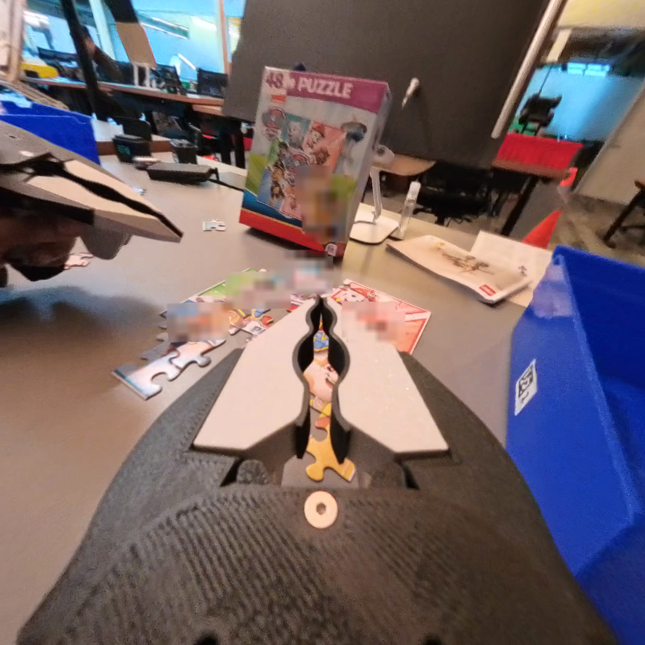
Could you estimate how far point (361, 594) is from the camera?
40 millimetres

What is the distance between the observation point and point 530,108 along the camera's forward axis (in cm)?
153.5

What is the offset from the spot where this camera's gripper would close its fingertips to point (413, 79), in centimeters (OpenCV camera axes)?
(11.9, -30.4, 20.2)

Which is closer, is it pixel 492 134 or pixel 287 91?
pixel 492 134

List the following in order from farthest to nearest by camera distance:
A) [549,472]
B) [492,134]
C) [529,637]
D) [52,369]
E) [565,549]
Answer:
1. [492,134]
2. [52,369]
3. [549,472]
4. [565,549]
5. [529,637]

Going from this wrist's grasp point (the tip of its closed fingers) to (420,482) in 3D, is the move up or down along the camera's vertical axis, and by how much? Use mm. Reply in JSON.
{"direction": "down", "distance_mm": 49}

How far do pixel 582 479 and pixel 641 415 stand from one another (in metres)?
0.234

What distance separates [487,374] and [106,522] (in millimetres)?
292

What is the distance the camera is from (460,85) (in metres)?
0.339

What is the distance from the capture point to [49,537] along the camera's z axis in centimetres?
13.5

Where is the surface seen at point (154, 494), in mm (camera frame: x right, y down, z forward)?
(-34, 35, 55)

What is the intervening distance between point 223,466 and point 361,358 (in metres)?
0.051

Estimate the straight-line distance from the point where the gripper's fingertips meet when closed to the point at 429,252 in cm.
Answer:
38.5

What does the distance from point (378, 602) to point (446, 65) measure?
0.497 m

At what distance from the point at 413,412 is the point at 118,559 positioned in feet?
0.216

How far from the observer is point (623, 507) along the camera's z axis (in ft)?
0.269

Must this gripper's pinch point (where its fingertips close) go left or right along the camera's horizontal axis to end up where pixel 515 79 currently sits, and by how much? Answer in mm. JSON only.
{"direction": "right", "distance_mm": 226}

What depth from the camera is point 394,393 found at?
0.078 metres

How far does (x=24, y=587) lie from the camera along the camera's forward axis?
121 millimetres

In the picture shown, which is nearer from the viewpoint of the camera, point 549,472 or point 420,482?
point 420,482

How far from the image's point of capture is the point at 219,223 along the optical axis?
46.5 centimetres

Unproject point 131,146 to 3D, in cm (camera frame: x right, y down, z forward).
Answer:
(-47.6, -43.7, 67.3)

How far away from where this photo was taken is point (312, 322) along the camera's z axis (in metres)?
0.119

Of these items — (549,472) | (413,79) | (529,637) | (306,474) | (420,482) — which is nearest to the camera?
(529,637)

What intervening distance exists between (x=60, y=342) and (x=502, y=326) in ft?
1.487

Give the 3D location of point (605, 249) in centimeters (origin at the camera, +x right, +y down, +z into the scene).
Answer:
(313.0, -80.9, 299.7)
